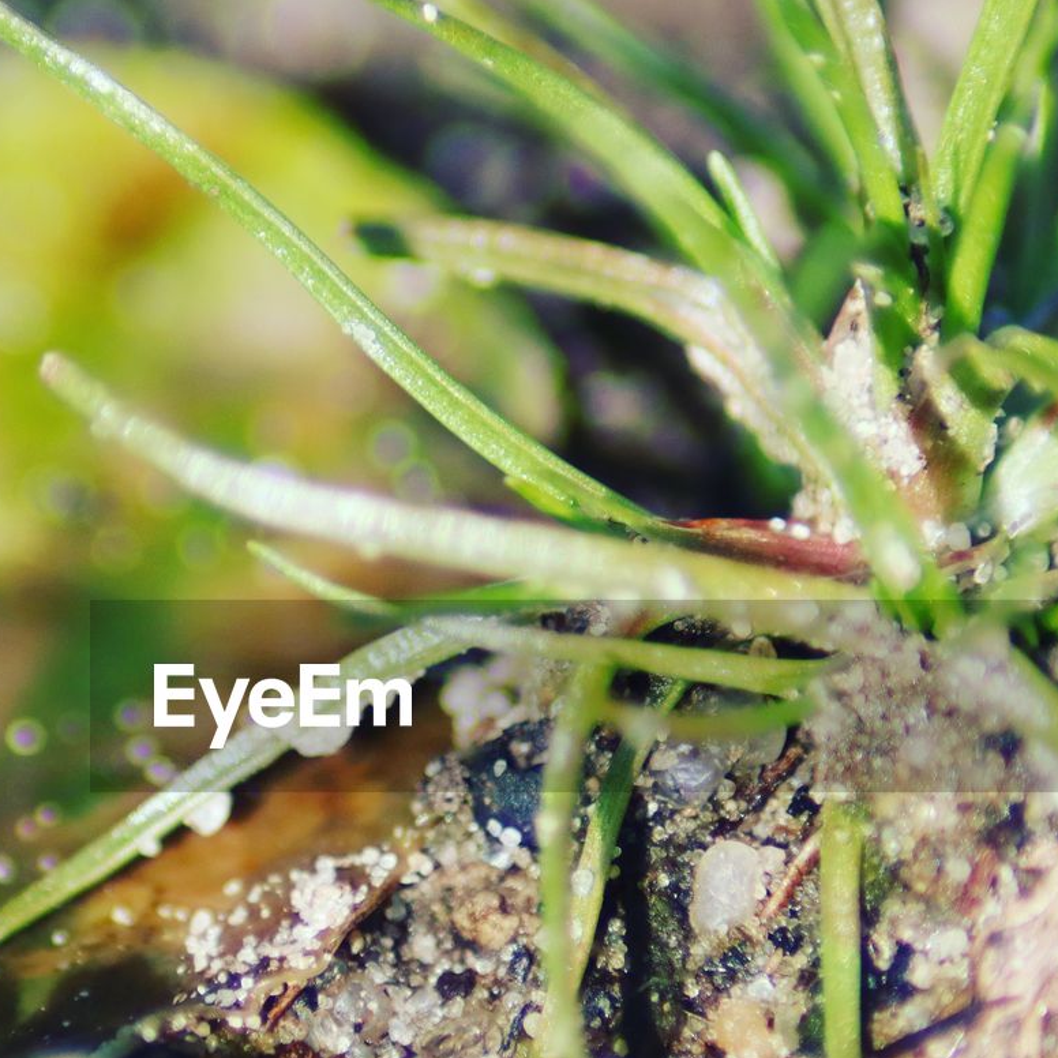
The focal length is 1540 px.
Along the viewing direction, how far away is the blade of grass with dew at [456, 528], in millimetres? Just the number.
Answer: 34
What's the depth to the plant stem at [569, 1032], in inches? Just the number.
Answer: 1.4
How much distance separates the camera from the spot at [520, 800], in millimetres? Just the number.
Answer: 42
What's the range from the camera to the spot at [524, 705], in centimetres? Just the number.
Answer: 4.3
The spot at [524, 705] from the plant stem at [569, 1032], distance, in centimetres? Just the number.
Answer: 1.1
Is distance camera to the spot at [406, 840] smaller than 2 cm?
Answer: No.
